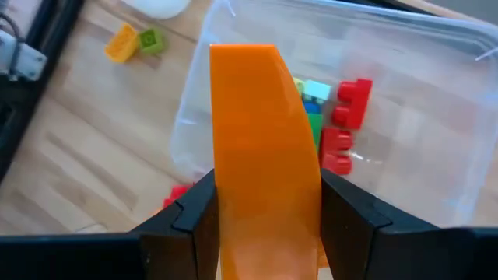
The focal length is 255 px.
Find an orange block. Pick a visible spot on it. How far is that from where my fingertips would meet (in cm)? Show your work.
Where the fingertips would meet: at (272, 183), depth ~ 10.9 cm
Orange block: at (263, 140), depth ~ 8.5 cm
Ahead = object depth - fingertip depth = 8.5 - 10.9 = -2.4 cm
Right of the fingertips ~ -0.5 cm
Down from the fingertips ~ -1.8 cm
Total distance = sqrt(ahead**2 + right**2 + down**2) = sqrt((-2.4)**2 + (-0.5)**2 + (-1.8)**2) = 3.0 cm
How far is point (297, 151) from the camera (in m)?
0.086
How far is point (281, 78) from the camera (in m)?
0.083
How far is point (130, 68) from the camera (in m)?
0.440
